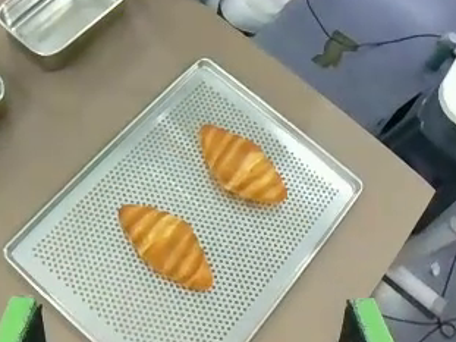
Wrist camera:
true length of the bread at <166, 241> (centimetres) = 14.6
the bread at <166, 241> breadth (centimetres) = 6.8
point-to-point distance the perforated tray at <172, 336>–the bread at <166, 241> (centimetres) = 12.2
